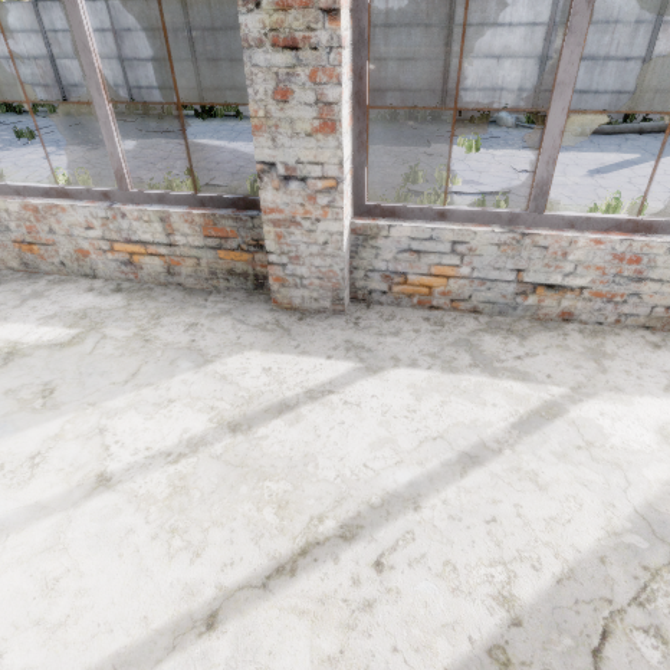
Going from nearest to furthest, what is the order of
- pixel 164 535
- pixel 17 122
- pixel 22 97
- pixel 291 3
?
pixel 164 535
pixel 291 3
pixel 17 122
pixel 22 97

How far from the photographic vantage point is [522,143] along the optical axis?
12.9m

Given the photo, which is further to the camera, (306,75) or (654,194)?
(654,194)

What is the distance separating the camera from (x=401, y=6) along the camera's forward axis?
14.4 meters

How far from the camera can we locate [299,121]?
2.84 meters

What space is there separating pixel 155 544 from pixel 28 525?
644 mm

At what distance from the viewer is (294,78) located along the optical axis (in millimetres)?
2704

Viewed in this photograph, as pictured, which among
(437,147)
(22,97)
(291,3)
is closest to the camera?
(291,3)

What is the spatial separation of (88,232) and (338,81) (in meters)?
2.55

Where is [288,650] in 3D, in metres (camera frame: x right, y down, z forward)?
(-0.17, 1.18, 1.77)

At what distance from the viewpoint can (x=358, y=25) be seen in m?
2.74

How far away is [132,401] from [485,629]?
7.35ft

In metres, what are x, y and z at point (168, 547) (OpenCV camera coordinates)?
(-0.74, 0.95, 2.12)

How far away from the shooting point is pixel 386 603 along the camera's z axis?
190 cm

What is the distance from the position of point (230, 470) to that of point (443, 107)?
649 inches

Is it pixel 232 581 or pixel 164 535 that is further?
pixel 164 535

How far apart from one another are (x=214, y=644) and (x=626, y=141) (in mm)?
15581

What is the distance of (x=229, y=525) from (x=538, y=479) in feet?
5.06

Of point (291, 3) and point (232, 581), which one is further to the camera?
point (291, 3)

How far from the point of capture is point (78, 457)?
2.54m

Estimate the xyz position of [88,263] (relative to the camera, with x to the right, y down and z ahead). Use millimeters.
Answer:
(-2208, -643, 4133)

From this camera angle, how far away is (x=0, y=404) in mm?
2896

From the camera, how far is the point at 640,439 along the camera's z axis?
100 inches
